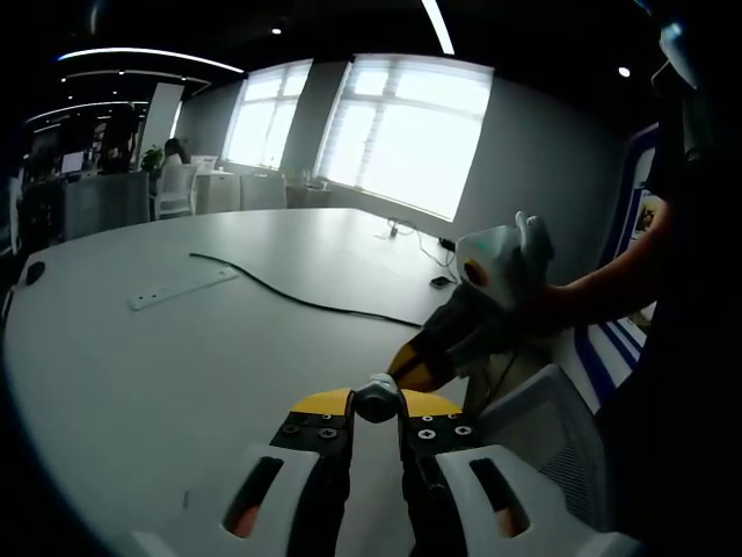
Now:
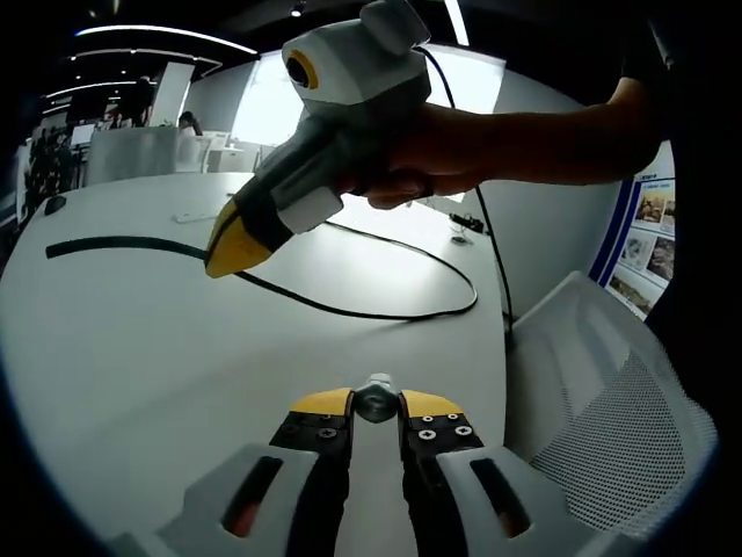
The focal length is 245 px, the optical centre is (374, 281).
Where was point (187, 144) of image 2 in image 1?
[173, 174]
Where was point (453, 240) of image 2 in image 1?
[433, 283]
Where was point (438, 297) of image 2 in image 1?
hidden
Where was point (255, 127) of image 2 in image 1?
[245, 148]
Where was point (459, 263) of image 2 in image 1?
hidden
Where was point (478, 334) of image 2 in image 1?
hidden
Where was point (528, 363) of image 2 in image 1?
hidden
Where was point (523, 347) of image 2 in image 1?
hidden
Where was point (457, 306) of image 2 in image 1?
hidden
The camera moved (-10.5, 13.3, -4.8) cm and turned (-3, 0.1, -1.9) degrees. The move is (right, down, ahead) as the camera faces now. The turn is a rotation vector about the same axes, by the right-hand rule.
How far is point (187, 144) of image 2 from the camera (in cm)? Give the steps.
In image 1: (173, 174)
Lens distortion: too large to triangulate
Depth by eye ≈ 169.5 cm
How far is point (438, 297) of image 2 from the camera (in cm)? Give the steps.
In image 1: hidden, so can't triangulate
Depth by eye ≈ 41.5 cm
